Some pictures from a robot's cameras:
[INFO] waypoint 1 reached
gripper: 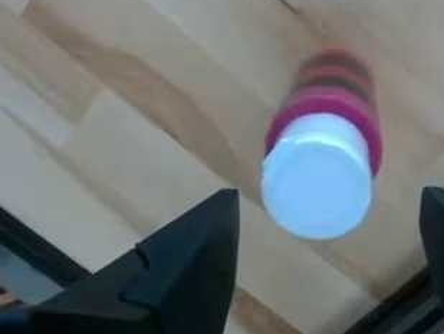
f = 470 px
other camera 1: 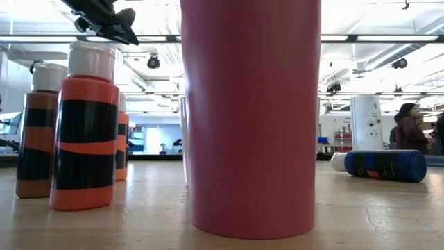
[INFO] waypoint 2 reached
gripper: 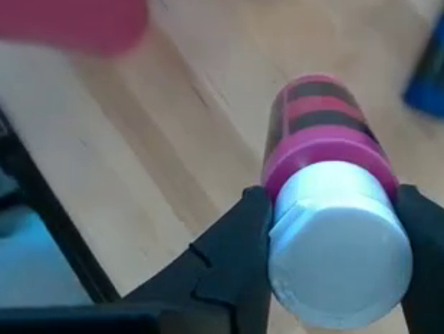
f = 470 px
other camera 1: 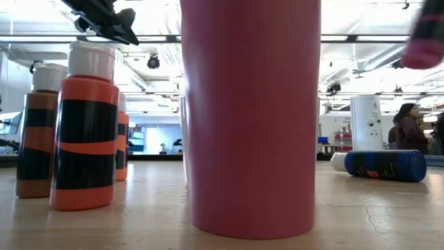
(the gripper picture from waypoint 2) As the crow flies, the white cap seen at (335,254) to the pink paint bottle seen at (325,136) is 3.2 cm.
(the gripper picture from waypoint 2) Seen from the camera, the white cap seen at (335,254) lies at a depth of 8.6 cm.
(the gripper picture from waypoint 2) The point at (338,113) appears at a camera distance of 12.6 cm.
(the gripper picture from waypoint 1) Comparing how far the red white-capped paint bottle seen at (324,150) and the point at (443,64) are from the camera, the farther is the point at (443,64).
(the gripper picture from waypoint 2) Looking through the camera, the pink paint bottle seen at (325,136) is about 10.8 cm away.
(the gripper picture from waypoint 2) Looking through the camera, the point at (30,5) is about 23.7 cm away.
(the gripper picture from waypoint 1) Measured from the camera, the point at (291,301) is 24.7 cm away.
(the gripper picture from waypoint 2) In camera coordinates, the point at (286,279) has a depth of 8.9 cm.
